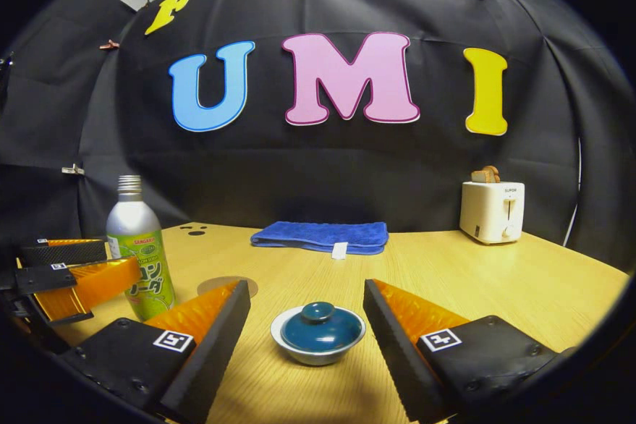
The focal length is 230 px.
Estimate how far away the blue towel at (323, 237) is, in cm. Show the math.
Real span: about 36.7 cm
Edge pixels: (251, 237), (387, 238)
Span in pixels = sqrt((387 - 251)^2 + (238 - 237)^2) = 136 px
Distance = focal length * real span / span in pixels = 230 * 36.7 / 136 = 62.1 cm
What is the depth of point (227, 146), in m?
0.72
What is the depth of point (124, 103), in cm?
71.6
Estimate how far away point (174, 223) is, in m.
0.82
